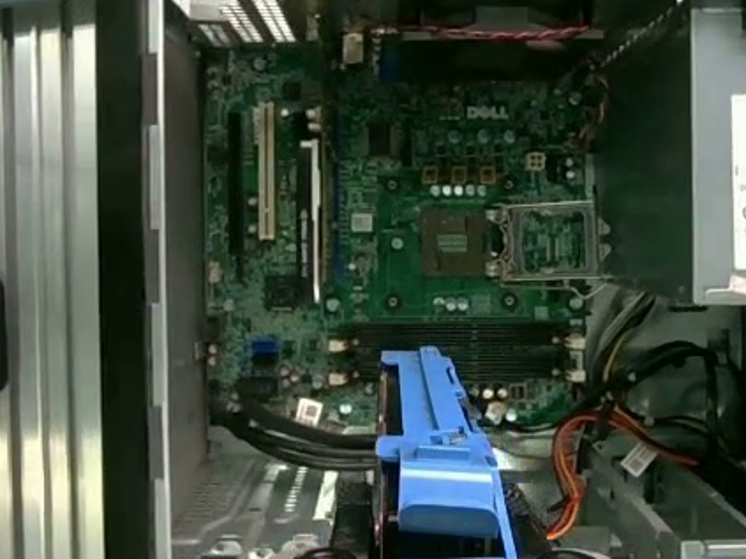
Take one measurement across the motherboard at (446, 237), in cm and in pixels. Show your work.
Physical size ≈ 24.6 cm
Edge pixels: (207, 237), (598, 237)
Size in the image = 598 − 207 = 391 px
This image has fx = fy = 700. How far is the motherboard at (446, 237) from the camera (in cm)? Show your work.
Distance = focal length × physical size / size in the image = 700 × 24.6 / 391 = 44.0 cm
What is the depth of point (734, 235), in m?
0.308
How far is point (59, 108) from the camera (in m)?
0.460
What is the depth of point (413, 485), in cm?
12.3
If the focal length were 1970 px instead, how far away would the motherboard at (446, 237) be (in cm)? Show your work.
Distance = focal length × physical size / size in the image = 1970 × 24.6 / 391 = 123.9 cm
